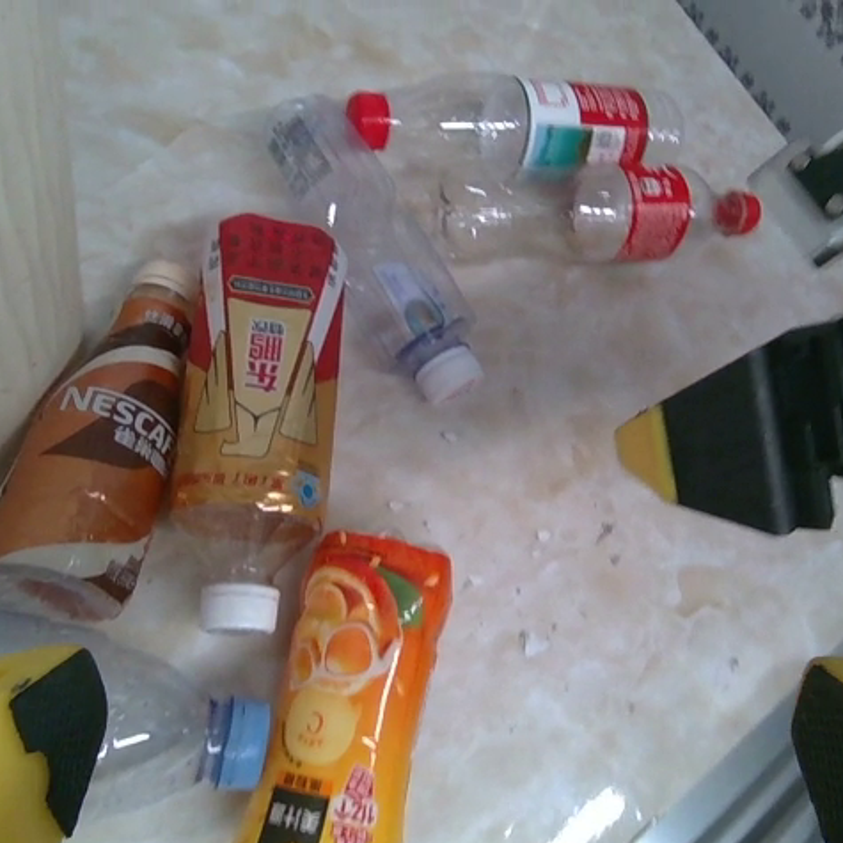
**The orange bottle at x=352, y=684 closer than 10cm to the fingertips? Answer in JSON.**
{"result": false}

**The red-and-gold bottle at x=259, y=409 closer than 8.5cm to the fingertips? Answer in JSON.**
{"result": false}

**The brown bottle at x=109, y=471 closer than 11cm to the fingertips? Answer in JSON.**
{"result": false}

